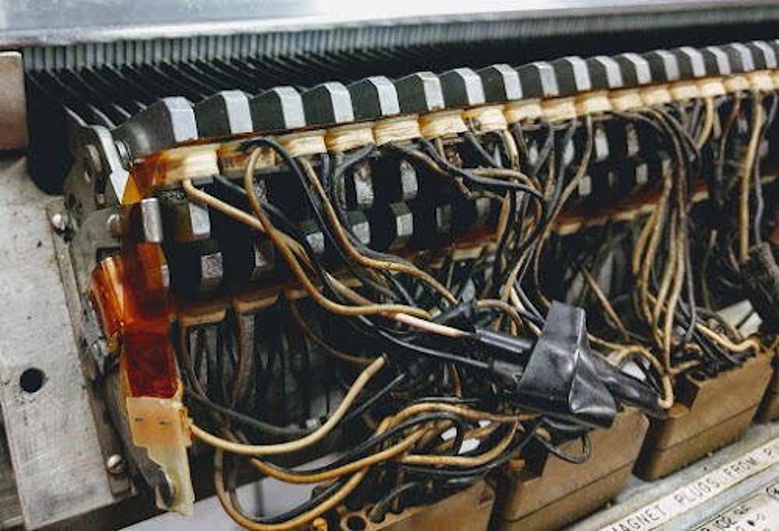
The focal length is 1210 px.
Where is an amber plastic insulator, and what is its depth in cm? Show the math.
Position in the image: (145, 312)
Edges: (136, 165), (151, 396)
Size in pixels = sqrt((151 - 136)^2 + (396 - 165)^2) = 231 px
True size: about 5.0 cm
Distance from the camera = focal length * true size / size in pixels = 1210 * 5.0 / 231 = 26.2 cm
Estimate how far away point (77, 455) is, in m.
0.276
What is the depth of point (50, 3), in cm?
28.3
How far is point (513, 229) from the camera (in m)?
0.297
